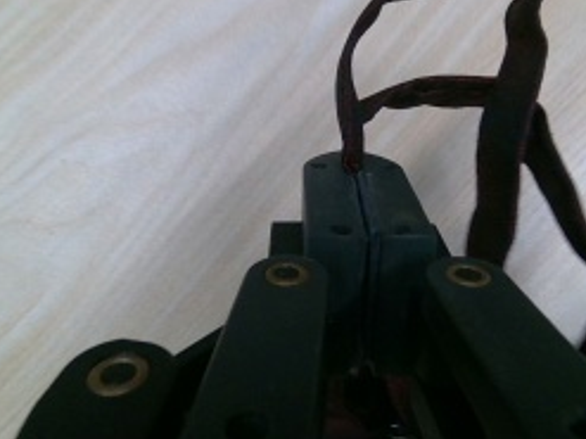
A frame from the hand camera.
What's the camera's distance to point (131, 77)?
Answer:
159 mm
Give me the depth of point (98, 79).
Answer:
160 mm
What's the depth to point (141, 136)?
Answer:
158 mm
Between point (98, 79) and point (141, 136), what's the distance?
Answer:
23 mm
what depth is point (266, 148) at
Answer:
156 mm
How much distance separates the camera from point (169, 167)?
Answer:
157 mm
